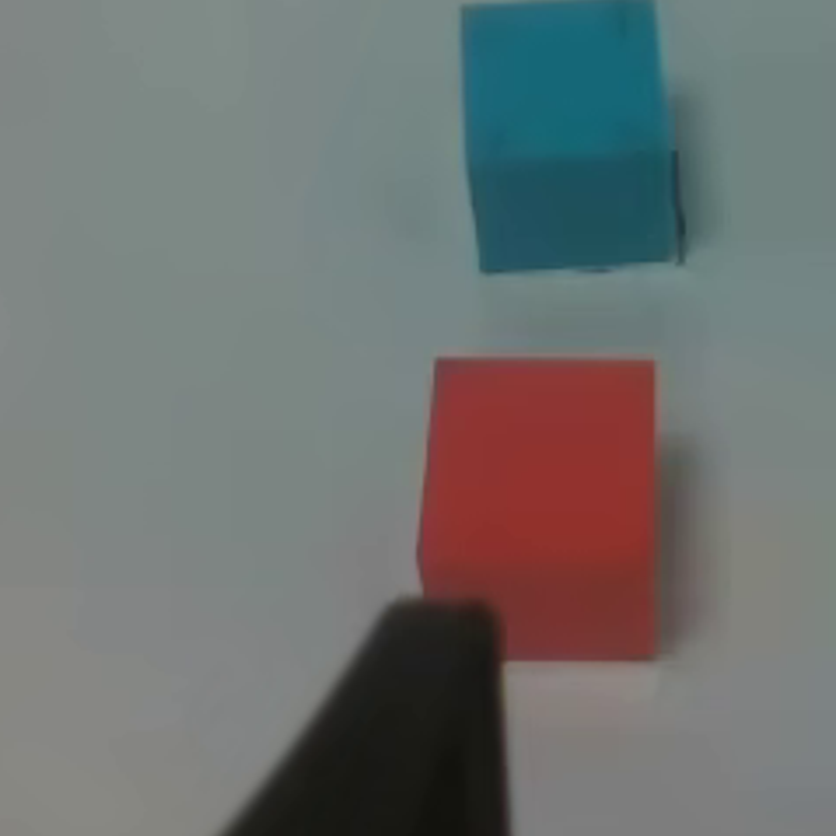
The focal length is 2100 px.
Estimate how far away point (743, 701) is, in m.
0.38
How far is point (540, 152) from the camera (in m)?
0.41
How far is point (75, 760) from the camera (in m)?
0.38
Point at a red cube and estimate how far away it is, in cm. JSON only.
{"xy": [536, 505], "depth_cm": 36.6}
